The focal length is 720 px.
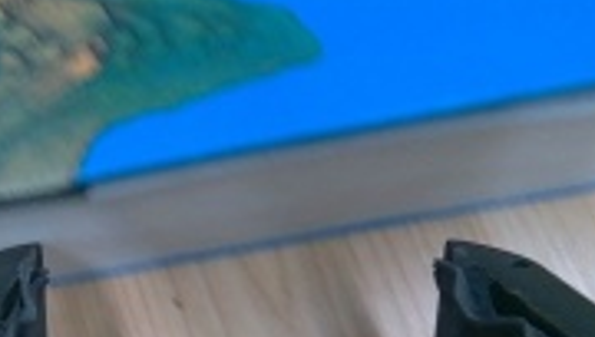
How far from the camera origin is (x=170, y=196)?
96mm

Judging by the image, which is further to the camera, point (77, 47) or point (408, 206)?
point (408, 206)

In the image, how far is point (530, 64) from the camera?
0.330 ft

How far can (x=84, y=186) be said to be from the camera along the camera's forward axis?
0.288 feet

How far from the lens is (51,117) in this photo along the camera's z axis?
0.089 m

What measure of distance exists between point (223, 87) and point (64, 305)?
0.153 feet

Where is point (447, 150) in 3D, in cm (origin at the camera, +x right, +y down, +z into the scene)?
(2.1, -0.2, 10.6)

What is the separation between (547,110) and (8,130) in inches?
2.79

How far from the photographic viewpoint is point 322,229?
0.122 meters

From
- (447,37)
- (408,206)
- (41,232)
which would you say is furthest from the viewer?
(408,206)

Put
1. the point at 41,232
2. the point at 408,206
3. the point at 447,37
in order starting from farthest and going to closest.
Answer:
the point at 408,206, the point at 447,37, the point at 41,232

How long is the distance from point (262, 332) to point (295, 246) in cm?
1.6

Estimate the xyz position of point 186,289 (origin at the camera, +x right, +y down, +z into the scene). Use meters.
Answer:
(-0.018, 0.020, 0.116)

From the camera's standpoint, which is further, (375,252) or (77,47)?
(375,252)

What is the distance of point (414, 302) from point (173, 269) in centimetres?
4.0

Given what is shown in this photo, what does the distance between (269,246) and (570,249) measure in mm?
51

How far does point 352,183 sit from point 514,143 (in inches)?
0.93

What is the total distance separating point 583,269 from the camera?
0.422ft

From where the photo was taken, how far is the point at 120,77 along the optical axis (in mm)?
93

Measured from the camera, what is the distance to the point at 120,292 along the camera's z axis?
11.4cm

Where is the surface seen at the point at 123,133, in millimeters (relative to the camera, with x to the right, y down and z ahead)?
(-22, -4, 89)

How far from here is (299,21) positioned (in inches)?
3.92

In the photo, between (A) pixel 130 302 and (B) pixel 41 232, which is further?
(A) pixel 130 302
